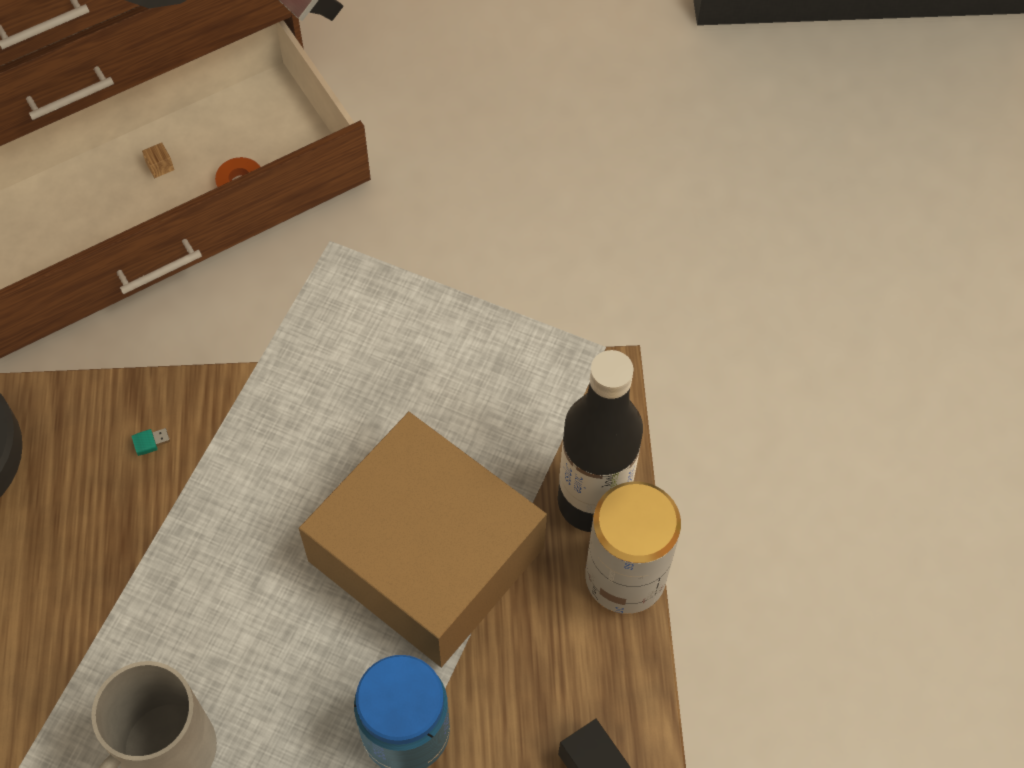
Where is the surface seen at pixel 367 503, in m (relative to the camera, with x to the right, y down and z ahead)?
(-0.113, 0.094, 1.204)

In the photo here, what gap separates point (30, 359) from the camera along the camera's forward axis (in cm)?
217.4

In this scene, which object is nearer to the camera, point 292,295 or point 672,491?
point 672,491

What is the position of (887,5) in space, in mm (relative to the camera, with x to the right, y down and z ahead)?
(600, -605, 2451)

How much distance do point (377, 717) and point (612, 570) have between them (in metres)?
0.208

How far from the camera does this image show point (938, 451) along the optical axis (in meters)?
2.122

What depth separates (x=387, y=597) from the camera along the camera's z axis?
1168 mm

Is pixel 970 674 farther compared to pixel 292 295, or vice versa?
pixel 292 295

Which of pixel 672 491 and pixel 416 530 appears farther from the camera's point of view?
pixel 672 491

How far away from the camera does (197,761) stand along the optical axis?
114.2cm

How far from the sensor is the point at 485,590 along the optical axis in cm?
118.5

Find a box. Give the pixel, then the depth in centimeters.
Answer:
[424, 537], 119.1 centimeters

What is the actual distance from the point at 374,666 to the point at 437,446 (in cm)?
19.4

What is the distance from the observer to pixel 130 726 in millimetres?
1183

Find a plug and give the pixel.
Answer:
(149, 440)

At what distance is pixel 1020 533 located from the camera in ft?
6.781

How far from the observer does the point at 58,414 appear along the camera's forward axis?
4.331ft

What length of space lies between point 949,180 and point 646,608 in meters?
1.326

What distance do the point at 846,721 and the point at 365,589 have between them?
961 millimetres
